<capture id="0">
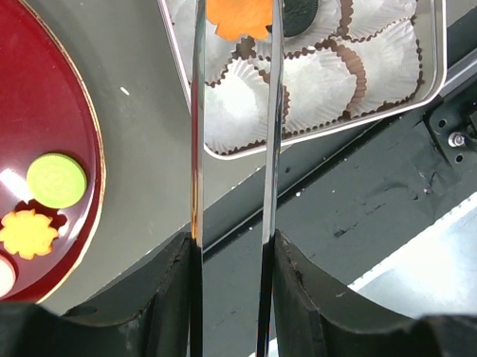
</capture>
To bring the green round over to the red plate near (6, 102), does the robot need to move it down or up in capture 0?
up

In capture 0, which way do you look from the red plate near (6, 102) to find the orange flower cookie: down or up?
down

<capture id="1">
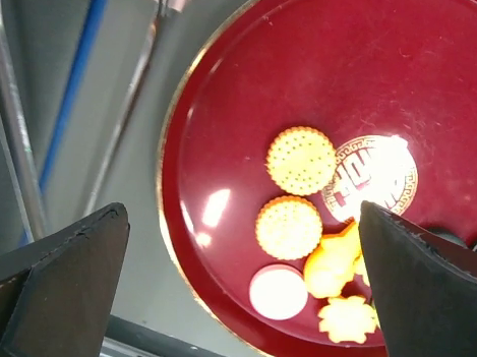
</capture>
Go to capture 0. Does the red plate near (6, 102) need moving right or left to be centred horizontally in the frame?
right

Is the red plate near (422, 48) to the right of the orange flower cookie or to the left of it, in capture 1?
right

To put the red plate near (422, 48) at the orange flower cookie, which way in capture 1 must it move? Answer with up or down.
down

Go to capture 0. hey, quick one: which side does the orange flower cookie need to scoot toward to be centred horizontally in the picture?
right

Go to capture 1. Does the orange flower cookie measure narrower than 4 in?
yes

